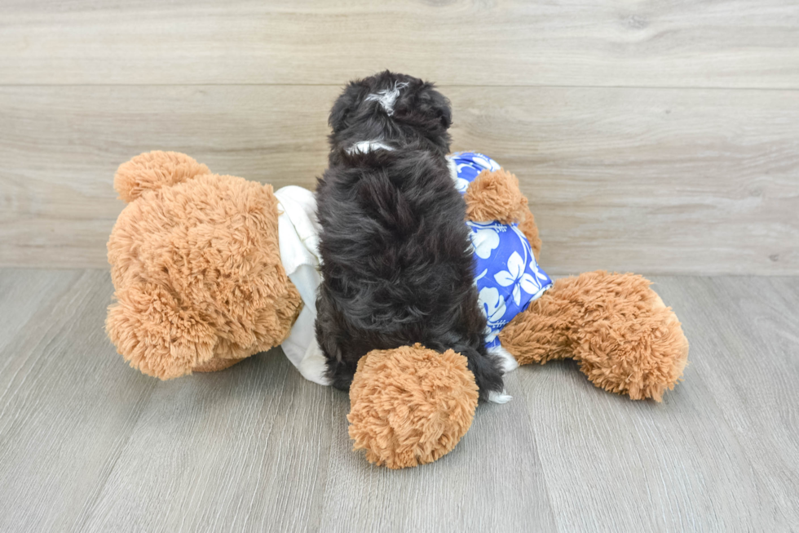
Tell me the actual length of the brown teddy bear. 18.9 in
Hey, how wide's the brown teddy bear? 9.6 in
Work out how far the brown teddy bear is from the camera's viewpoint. 21.9 in
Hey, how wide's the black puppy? 4.5 in
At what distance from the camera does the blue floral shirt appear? 23.6 in
